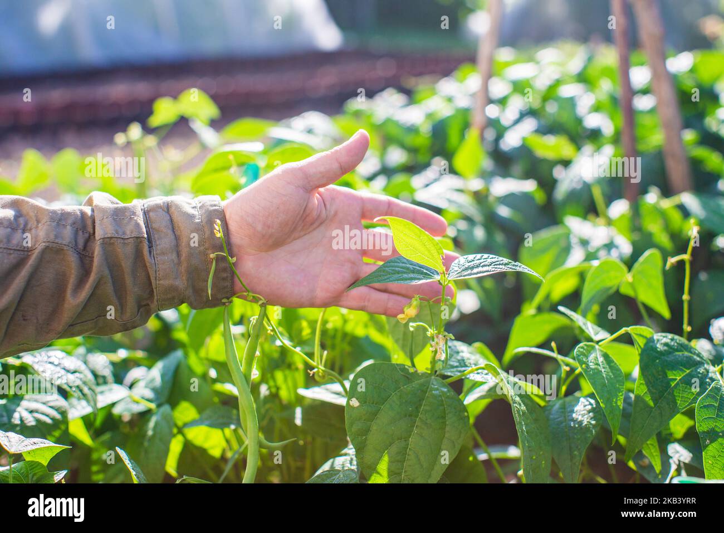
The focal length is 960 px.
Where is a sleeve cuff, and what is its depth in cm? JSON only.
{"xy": [187, 251], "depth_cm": 78.1}
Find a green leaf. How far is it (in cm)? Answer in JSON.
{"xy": [404, 424], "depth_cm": 70.3}
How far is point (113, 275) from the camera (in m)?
0.774
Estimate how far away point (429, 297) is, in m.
0.828
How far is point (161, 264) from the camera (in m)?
0.778
